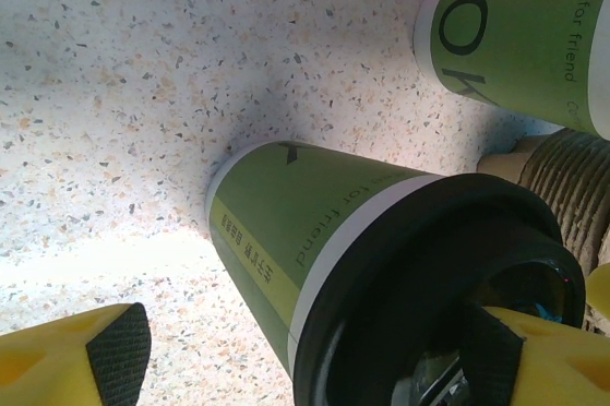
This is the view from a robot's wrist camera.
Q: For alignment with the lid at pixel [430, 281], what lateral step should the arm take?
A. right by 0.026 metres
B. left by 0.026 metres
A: A. right by 0.026 metres
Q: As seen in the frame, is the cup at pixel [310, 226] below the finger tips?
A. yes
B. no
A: B. no
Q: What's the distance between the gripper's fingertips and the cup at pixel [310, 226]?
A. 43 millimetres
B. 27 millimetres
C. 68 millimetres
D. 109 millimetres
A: B. 27 millimetres
